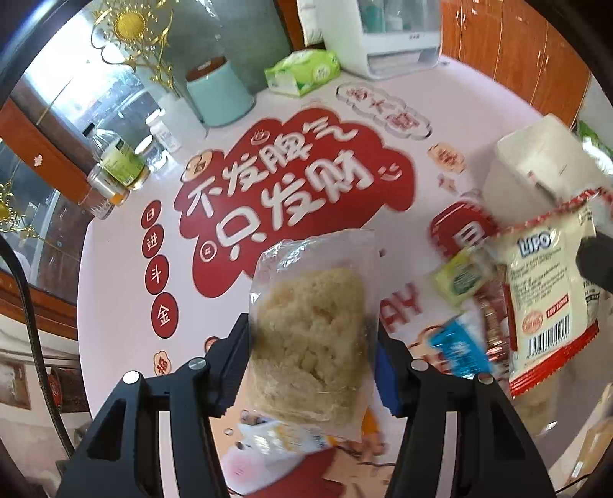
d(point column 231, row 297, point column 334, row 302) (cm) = 18.0
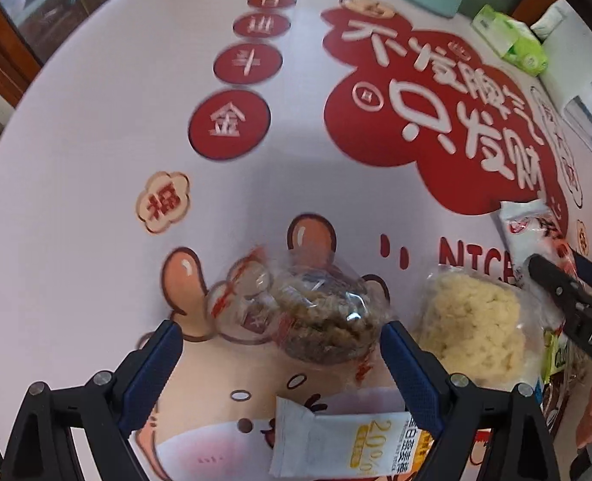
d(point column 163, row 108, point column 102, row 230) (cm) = 9.5
